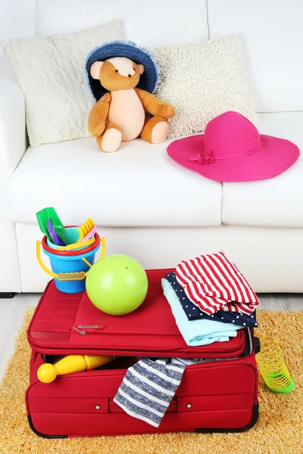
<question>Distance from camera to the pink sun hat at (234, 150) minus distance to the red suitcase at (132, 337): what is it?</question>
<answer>0.52m</answer>
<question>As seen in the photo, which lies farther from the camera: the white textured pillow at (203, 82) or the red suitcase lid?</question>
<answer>the white textured pillow</answer>
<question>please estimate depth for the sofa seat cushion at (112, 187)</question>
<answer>2.87m</answer>
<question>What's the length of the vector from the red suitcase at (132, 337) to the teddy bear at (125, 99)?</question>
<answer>1.01m</answer>
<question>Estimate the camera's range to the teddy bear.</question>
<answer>3.10m</answer>
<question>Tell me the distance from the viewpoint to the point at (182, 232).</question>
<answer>2.96m</answer>
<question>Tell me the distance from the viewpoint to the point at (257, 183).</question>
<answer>2.86m</answer>
